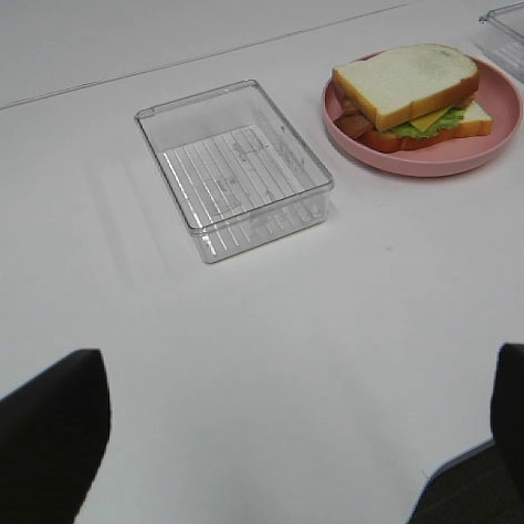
For a two-finger grasp, how wide is the bread slice at pixel (404,83)?
Answer: 135 mm
